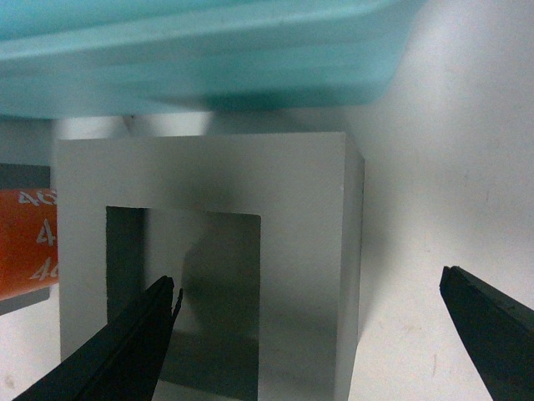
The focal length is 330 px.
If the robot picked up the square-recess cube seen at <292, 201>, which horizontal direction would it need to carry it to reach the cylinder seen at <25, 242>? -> left
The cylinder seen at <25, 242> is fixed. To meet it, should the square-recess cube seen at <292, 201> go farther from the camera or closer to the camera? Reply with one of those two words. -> farther
